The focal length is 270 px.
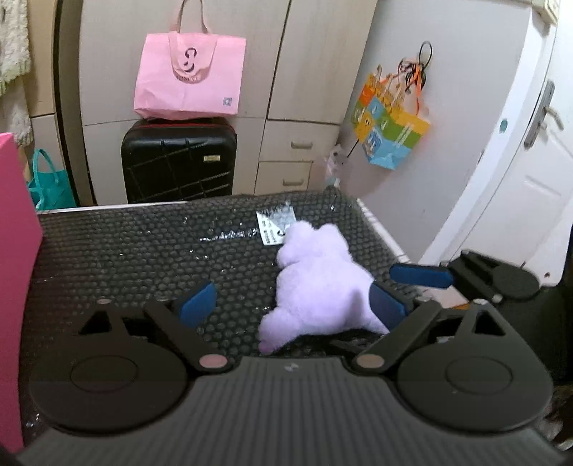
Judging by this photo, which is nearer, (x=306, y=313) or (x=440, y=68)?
(x=306, y=313)

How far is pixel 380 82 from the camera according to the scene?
0.700m

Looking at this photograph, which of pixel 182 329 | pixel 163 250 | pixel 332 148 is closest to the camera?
pixel 182 329

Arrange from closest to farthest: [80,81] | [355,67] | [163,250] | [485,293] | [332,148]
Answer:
[485,293], [163,250], [80,81], [355,67], [332,148]

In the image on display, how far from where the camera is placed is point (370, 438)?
0.033m

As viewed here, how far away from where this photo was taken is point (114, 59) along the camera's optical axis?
0.589 m

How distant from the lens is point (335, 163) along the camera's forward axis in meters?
1.101

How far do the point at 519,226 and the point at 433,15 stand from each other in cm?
80.5

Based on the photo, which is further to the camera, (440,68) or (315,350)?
(440,68)

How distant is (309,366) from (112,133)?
987mm

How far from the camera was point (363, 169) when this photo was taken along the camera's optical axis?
38.60 inches

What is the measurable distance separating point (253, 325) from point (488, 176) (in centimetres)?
67.8

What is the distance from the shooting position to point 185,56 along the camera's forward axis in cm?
62.0

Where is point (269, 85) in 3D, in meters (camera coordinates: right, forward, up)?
(-0.072, 0.864, 0.485)

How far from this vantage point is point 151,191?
72.1cm

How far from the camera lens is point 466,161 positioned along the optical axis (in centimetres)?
55.1

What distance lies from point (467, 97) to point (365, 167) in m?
0.494

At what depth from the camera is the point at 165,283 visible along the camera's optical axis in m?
0.189

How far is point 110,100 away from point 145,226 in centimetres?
75.1

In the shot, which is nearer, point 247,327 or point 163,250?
point 247,327

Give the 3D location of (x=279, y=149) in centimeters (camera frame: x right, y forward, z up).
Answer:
(-4.3, 106.2, 29.4)

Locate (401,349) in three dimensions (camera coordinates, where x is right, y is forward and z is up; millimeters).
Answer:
(30, 61, -34)

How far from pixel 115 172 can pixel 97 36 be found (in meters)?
0.517
